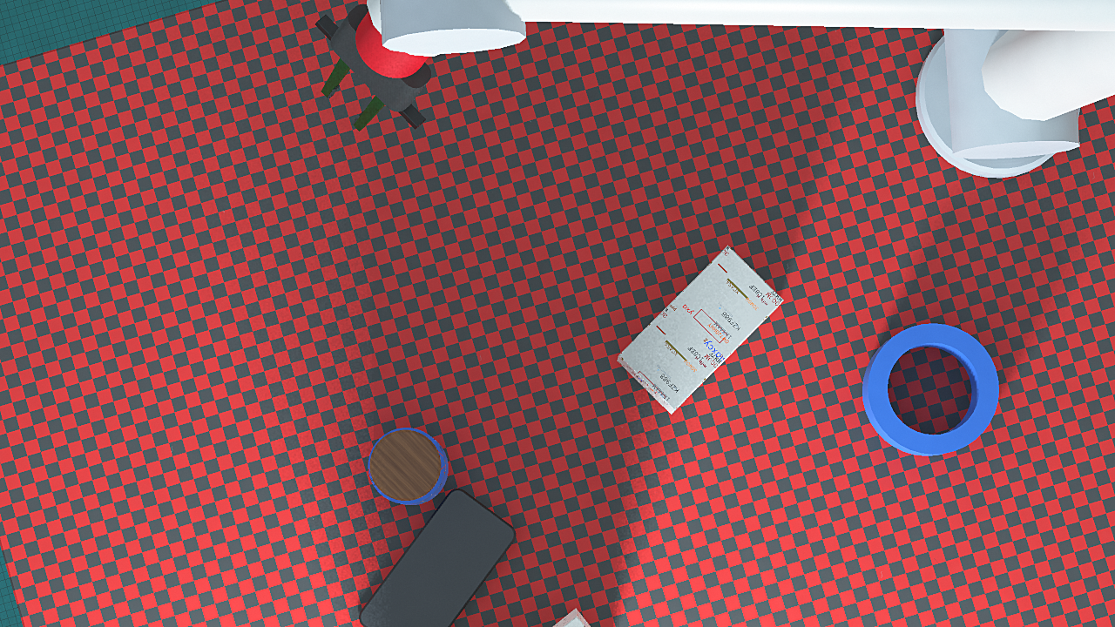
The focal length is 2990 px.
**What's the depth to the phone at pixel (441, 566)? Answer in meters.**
2.49 metres

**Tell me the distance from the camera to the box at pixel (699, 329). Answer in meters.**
2.44 metres

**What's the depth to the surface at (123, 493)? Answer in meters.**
2.51 metres

